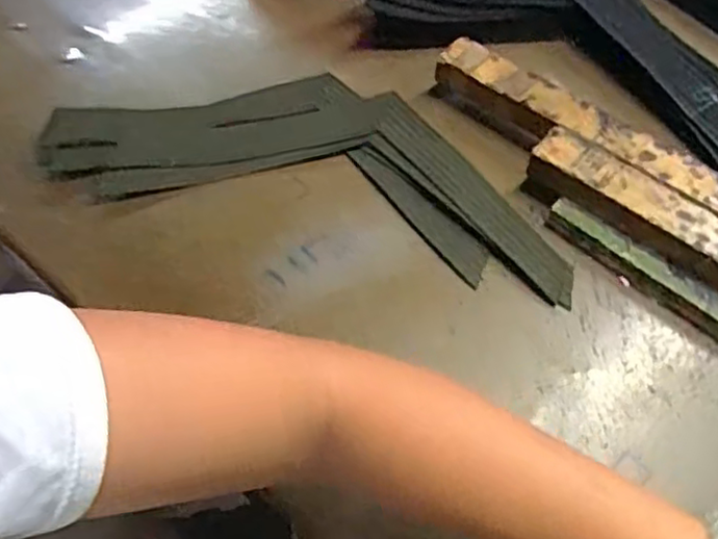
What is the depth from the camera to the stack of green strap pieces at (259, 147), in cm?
53.3
